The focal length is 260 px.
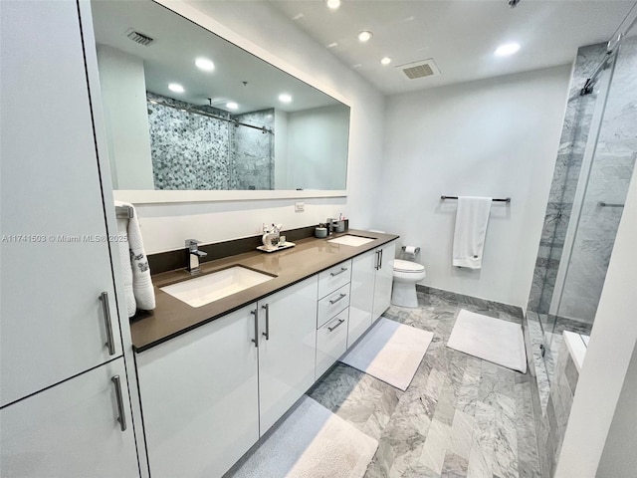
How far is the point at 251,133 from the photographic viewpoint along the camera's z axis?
198cm

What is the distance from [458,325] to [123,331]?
271 centimetres

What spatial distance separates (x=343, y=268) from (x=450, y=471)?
113cm

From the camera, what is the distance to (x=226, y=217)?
1641mm

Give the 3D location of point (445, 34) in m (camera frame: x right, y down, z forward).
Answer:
(0.91, -1.47, 1.87)

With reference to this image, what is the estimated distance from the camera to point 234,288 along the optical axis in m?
1.52

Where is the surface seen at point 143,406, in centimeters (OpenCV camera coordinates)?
(-54, 52, 80)

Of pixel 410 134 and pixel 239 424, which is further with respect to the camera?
pixel 410 134

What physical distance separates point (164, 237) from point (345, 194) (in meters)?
1.77

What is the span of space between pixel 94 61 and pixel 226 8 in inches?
45.5

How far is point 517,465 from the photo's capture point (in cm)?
127

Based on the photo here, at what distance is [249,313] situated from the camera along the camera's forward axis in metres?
1.07

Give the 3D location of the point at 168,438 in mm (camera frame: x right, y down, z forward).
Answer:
(-508, 677, 880)

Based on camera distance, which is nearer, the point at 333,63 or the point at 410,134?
the point at 333,63

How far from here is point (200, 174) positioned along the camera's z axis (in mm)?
1622

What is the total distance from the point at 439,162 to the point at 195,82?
2.49m

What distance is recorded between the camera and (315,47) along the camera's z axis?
6.61ft

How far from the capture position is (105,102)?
1.12 m

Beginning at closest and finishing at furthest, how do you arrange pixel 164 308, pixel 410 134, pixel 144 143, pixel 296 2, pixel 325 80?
pixel 164 308 < pixel 144 143 < pixel 296 2 < pixel 325 80 < pixel 410 134

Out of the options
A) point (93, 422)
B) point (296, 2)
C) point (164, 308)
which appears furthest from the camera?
point (296, 2)

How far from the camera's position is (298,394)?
4.80 feet

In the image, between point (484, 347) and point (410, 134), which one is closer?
point (484, 347)

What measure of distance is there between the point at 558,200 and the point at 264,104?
2657 mm
